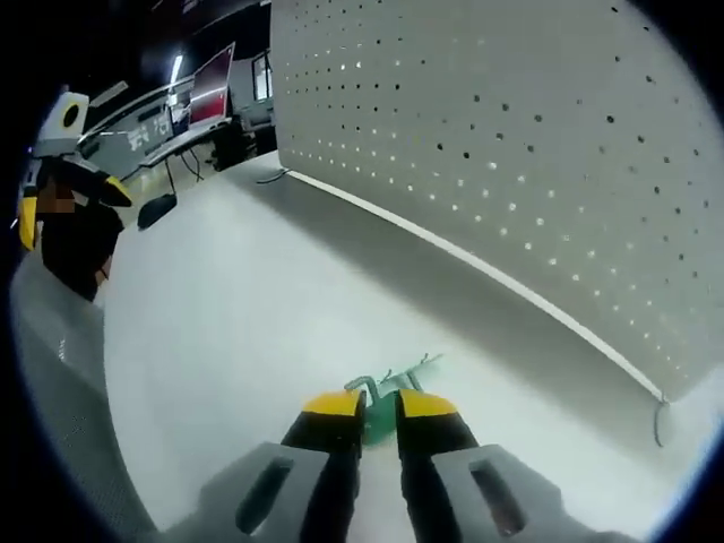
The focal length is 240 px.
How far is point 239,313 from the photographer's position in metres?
0.175

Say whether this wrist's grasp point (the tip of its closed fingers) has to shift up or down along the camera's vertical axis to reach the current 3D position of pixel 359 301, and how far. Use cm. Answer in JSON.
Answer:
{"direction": "up", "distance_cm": 3.6}

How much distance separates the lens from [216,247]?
0.238 metres

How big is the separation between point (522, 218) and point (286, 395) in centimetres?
21.9

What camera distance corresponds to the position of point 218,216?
28.8 centimetres

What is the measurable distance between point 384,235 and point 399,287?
76 millimetres

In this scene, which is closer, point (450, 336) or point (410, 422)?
point (410, 422)

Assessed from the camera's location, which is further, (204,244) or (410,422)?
(204,244)

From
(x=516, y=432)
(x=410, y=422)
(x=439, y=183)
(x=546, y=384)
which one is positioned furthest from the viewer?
(x=439, y=183)

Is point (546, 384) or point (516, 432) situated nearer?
point (516, 432)

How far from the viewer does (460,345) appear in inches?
6.47

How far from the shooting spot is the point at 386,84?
0.174 meters

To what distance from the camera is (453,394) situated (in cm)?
13.8

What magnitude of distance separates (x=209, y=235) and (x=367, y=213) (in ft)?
0.690

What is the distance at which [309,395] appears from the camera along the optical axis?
0.442ft

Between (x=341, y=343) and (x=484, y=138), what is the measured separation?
0.191 metres

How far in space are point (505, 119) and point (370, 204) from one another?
197 mm

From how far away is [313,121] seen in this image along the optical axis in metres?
0.268

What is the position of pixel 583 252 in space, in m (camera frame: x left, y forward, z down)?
(-0.164, 0.138, -0.020)

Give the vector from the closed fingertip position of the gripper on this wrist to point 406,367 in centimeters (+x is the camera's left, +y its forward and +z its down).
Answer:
(-0.8, 2.5, 0.5)

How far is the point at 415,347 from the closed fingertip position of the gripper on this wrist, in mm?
39

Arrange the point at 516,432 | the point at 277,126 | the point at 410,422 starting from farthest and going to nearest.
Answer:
the point at 277,126 > the point at 516,432 > the point at 410,422

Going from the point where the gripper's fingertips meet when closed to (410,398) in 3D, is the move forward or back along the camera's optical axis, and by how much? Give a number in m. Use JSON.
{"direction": "back", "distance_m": 0.036}

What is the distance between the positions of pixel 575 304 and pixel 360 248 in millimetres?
218

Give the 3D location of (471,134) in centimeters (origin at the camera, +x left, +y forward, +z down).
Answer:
(-7.5, 15.7, -11.6)

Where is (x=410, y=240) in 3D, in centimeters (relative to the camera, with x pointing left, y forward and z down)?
(-3.5, 25.1, -4.0)

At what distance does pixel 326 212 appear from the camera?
0.289m
